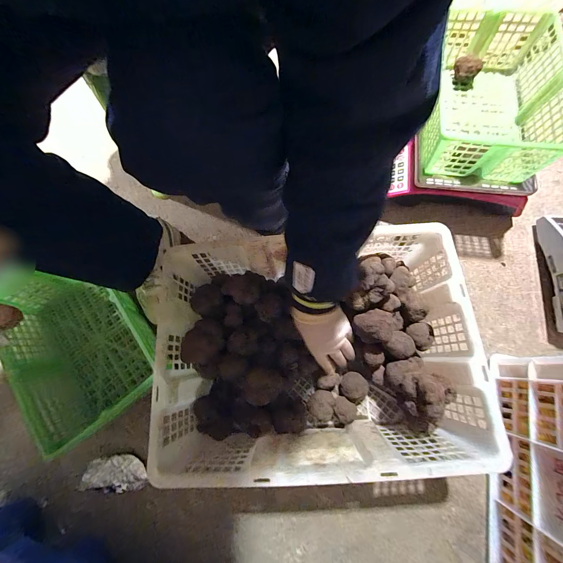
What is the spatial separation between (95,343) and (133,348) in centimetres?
8.4

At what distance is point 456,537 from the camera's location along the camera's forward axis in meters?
0.441

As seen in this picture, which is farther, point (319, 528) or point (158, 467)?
point (319, 528)

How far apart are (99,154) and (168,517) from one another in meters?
0.841

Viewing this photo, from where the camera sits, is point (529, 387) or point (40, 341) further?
point (40, 341)

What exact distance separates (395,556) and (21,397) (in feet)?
2.220

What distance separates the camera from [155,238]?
53.6cm

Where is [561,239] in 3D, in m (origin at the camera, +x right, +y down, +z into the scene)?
(0.546, -0.082, 0.521)

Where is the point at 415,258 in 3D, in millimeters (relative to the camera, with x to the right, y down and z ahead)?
(249, -43, 495)

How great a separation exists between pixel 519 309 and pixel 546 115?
36.2 centimetres

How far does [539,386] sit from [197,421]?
22.25 inches

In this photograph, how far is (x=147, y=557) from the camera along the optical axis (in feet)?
1.471

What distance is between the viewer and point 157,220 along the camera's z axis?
22.45 inches

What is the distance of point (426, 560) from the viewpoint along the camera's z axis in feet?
1.428

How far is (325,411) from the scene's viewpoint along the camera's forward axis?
1.555 feet

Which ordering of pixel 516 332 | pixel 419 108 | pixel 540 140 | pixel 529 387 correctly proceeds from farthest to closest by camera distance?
pixel 516 332 → pixel 540 140 → pixel 529 387 → pixel 419 108

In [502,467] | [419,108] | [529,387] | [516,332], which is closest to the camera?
[419,108]

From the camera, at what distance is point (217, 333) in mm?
476

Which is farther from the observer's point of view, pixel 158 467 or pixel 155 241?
pixel 155 241

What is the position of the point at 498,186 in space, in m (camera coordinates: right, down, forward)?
(0.418, -0.183, 0.512)

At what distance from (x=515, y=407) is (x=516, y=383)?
0.130ft

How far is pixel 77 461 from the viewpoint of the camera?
1.638 ft

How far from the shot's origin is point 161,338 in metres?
0.414
